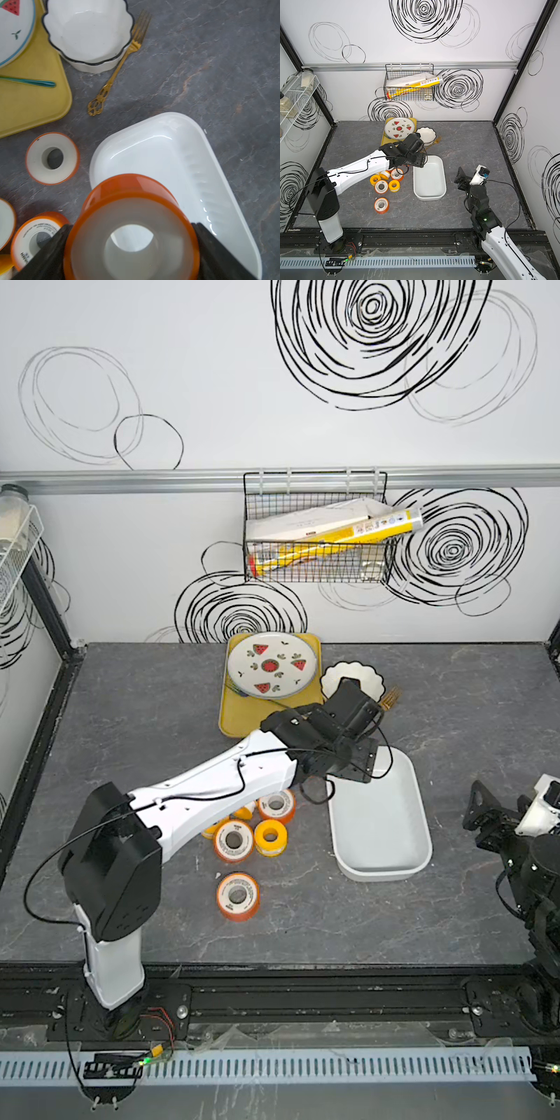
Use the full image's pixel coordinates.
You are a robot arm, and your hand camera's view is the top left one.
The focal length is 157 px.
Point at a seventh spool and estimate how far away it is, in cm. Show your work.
Position in the image: (34, 157)
Edges: (39, 136), (64, 180)
Apparent span = sqrt((64 - 39)^2 + (180 - 136)^2) = 51 px
Real span ≈ 7.1 cm
Depth = focal length * real span / apparent span = 157 * 7.1 / 51 = 21.9 cm
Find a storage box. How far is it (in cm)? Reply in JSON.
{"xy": [211, 169], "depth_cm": 22.5}
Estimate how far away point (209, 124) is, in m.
0.292
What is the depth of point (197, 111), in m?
0.293
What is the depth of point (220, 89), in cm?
30.7
